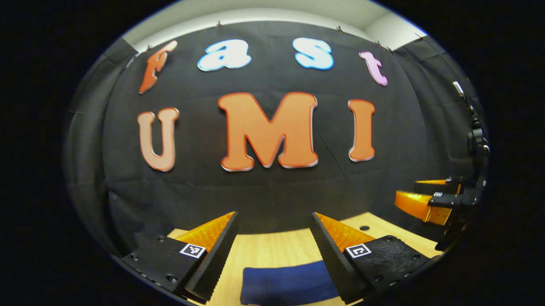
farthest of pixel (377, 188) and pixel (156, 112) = Pixel (377, 188)
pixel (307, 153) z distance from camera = 22.0in
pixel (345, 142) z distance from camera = 23.1in
